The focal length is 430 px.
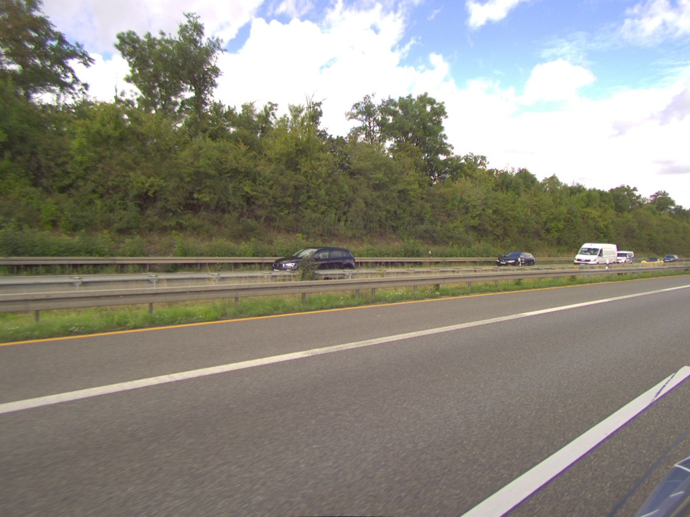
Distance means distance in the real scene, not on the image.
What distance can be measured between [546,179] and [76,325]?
6945cm

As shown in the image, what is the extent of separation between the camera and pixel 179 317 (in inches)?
365

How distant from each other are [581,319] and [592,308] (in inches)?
110

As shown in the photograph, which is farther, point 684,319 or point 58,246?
point 58,246

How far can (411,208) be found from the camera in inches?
1555

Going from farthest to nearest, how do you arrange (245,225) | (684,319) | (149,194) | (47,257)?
(245,225)
(149,194)
(47,257)
(684,319)

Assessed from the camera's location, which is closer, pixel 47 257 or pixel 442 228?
pixel 47 257

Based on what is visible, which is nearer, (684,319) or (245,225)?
(684,319)

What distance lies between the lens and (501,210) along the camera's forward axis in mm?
51179

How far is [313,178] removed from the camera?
3323 centimetres

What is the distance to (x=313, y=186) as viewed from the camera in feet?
110

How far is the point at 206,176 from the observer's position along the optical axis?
27.0m

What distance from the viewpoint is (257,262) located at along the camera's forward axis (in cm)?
2570

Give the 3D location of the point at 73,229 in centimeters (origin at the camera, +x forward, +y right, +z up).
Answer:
(2160, -1375, 141)

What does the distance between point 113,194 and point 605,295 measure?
23949 millimetres

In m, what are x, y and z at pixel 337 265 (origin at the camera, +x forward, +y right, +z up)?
(20.45, -0.39, -0.33)

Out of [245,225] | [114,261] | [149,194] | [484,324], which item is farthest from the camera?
[245,225]

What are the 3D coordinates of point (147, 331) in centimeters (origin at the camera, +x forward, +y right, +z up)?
(812, -374, -132)

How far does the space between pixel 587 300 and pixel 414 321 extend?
24.5ft

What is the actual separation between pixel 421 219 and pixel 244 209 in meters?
18.7

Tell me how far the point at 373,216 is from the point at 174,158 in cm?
1602

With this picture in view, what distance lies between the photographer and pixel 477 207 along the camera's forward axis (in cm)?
4614

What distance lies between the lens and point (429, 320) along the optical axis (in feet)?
31.1
